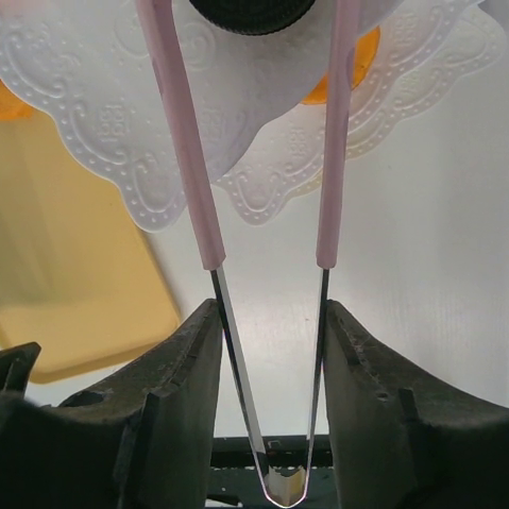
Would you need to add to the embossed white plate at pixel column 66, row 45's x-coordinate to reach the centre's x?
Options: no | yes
yes
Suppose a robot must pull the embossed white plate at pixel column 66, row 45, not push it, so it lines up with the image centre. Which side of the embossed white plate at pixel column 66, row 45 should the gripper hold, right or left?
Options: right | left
right
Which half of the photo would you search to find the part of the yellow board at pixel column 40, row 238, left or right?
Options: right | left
left
